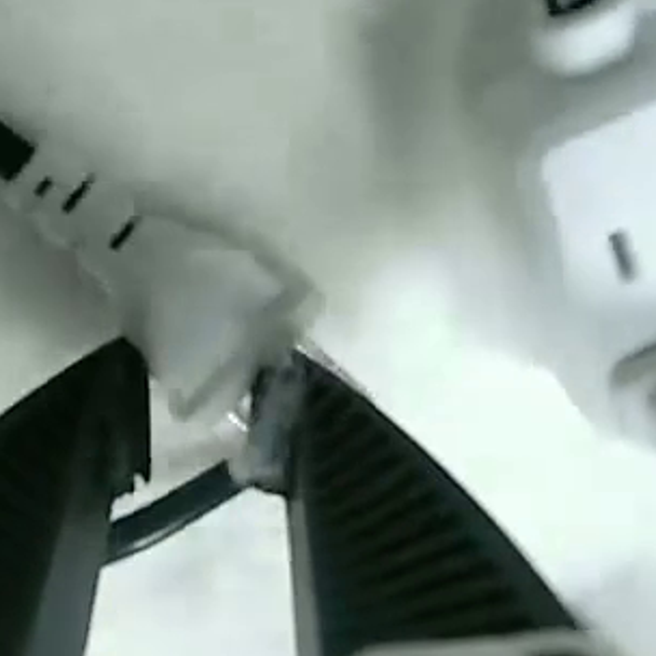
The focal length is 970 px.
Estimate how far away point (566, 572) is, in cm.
15.8
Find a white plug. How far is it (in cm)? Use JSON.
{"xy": [208, 305], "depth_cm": 12.5}
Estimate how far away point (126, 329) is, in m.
0.128
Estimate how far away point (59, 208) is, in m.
0.122
